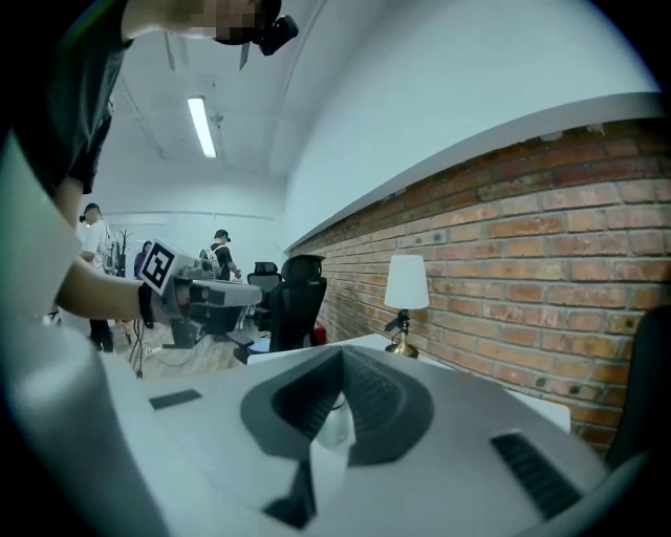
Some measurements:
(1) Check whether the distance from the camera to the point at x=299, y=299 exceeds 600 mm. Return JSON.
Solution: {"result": true}
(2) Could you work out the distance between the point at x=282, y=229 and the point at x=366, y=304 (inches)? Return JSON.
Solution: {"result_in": 126.5}
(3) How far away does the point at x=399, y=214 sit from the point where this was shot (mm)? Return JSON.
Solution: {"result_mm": 710}
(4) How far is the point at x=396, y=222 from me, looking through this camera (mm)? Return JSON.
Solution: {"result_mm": 728}
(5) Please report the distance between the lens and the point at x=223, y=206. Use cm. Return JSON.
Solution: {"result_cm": 290.6}
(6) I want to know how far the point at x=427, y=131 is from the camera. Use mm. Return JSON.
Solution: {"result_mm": 396}
